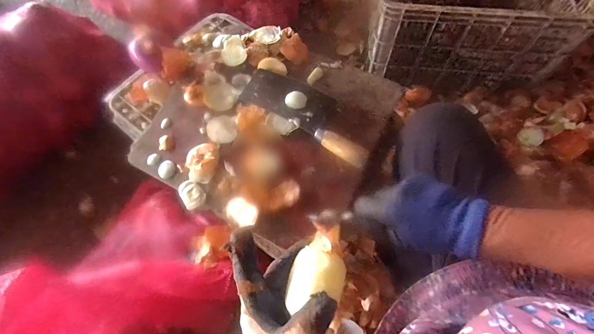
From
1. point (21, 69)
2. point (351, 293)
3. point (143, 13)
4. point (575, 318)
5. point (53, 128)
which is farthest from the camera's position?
point (143, 13)

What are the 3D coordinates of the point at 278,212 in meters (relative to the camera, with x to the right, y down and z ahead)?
(-0.029, 0.070, 0.479)

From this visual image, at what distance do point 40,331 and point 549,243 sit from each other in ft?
2.286

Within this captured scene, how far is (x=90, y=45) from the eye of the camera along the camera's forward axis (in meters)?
0.817

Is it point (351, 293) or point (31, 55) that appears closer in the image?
point (351, 293)

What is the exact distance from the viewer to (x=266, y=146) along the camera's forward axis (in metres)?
0.517

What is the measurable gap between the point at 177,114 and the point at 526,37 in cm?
72.0

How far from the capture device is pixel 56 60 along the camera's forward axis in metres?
0.774

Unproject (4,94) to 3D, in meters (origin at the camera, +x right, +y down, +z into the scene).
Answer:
(-0.673, -0.168, 0.716)

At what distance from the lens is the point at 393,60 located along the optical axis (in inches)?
30.75

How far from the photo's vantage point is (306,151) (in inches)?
19.98

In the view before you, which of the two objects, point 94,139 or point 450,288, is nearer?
point 450,288

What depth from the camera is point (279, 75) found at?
1.828 ft

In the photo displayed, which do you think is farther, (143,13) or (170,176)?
(143,13)

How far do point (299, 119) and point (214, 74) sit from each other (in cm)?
19.0

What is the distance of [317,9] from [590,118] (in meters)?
0.750

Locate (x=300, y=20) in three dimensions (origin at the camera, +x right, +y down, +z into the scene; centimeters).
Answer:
(1.0, -44.3, 93.7)

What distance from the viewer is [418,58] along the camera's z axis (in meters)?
0.743

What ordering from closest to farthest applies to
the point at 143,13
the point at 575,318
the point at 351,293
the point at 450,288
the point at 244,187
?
the point at 575,318
the point at 450,288
the point at 244,187
the point at 351,293
the point at 143,13

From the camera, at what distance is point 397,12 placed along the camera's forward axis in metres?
0.658

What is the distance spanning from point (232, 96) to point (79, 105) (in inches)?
21.70

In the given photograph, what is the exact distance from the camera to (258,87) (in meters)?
0.556

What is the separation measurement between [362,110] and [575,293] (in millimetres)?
360
